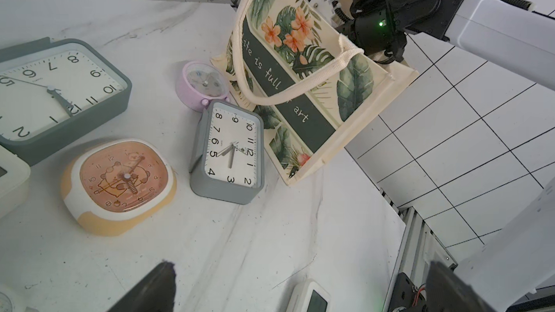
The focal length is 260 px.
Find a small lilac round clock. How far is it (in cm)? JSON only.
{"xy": [201, 86], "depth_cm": 43.8}
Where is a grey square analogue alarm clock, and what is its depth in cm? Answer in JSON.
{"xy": [227, 174], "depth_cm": 36.6}
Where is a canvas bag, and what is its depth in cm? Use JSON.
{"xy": [308, 81], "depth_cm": 36.3}
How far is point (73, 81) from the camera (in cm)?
31.7
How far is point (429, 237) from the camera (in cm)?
65.2
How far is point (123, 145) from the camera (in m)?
0.308
